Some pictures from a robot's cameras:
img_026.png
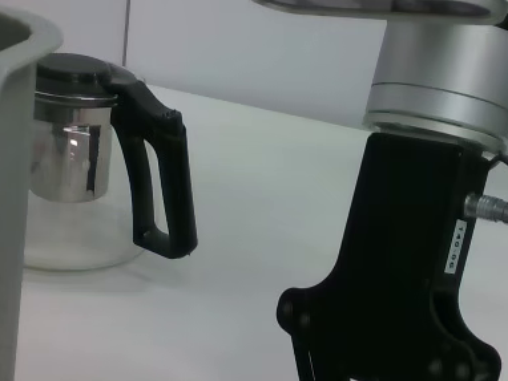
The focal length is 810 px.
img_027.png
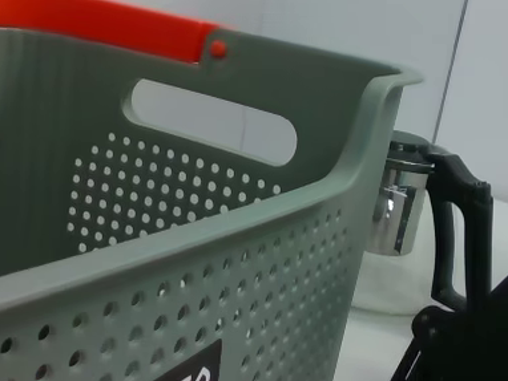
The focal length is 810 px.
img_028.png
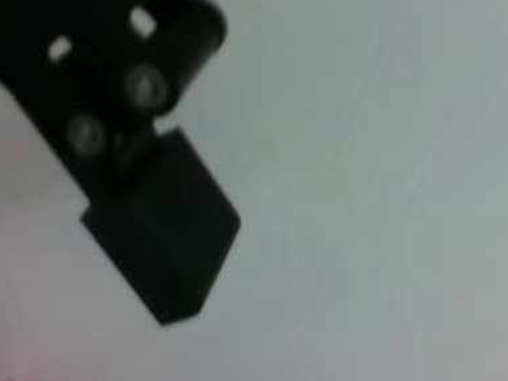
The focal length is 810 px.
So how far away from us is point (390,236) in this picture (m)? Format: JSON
{"value_m": 0.207}

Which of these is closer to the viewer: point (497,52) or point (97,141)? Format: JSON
{"value": "point (97,141)"}

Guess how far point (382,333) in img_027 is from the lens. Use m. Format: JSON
{"value_m": 0.548}

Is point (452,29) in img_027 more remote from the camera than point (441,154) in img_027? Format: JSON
{"value": true}

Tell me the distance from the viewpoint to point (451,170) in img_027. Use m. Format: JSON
{"value_m": 0.544}

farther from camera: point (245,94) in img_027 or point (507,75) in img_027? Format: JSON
{"value": "point (507,75) in img_027"}

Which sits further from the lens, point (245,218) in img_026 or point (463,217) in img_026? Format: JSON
{"value": "point (245,218) in img_026"}

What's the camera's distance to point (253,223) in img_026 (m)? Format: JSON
{"value_m": 0.621}

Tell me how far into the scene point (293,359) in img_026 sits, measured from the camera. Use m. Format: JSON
{"value_m": 0.459}

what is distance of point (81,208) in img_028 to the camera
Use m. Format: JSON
{"value_m": 0.217}

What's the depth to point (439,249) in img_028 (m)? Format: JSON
{"value_m": 0.206}

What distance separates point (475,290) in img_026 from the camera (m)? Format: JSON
{"value_m": 0.571}

